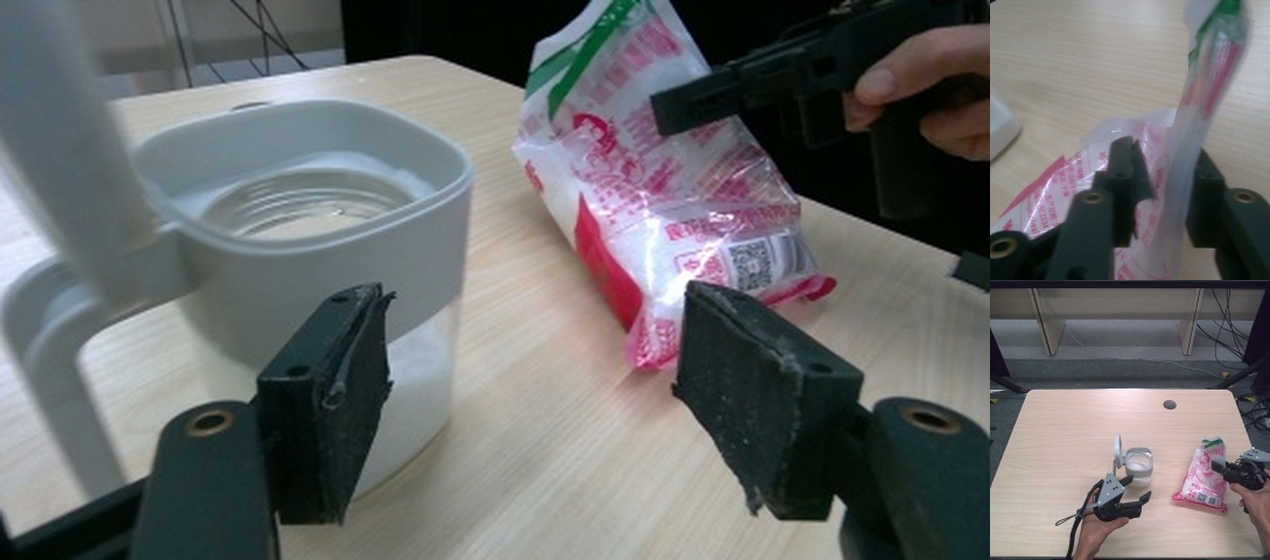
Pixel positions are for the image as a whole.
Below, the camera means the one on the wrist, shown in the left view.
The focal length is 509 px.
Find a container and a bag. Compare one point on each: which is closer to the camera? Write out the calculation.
Container: at (316, 220), depth ≈ 16.7 cm
Bag: at (666, 198), depth ≈ 27.0 cm
Compare the depths: 16.7 < 27.0
Closer to the camera: container
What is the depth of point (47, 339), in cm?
9.6
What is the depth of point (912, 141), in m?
0.25
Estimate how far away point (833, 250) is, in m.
0.34
